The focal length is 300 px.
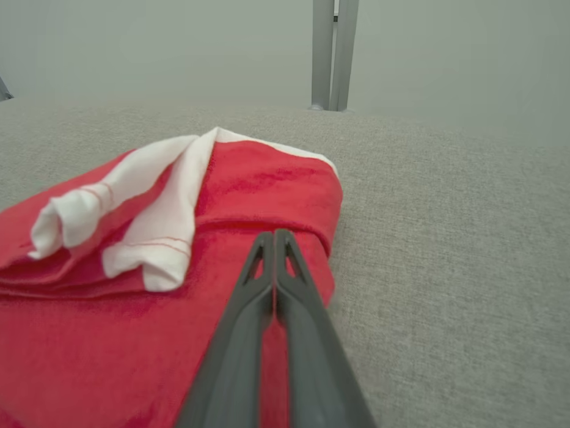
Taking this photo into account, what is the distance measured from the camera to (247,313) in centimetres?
7.1

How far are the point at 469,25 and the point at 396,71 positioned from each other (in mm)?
120

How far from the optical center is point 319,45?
1.866ft

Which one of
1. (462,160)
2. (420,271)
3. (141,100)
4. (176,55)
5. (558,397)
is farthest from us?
(176,55)

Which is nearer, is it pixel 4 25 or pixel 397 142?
pixel 397 142

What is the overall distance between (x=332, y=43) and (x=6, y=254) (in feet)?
1.974

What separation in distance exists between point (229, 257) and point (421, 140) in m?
0.222

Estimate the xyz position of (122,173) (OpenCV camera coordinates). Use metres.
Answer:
(-0.060, -0.015, 0.107)

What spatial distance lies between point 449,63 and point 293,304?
0.591m

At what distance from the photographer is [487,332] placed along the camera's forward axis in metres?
0.134

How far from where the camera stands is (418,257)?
0.163 meters

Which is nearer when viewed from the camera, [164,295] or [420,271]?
[164,295]

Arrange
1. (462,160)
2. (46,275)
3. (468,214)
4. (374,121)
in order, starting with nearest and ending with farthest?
(46,275) → (468,214) → (462,160) → (374,121)

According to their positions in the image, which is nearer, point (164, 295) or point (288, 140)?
point (164, 295)

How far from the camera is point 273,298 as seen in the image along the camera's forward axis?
0.263 ft

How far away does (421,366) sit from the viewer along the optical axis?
0.124 m

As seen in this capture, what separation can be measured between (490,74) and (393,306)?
1.777ft

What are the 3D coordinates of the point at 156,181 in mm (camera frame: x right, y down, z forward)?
(-52, -13, 120)

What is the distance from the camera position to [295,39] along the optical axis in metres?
0.573

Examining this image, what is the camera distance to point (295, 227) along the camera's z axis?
0.408ft

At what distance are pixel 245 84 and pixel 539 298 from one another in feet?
2.101

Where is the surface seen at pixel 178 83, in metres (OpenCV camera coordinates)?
(-0.255, -0.313, 0.702)

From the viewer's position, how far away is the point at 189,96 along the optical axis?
2.354 ft
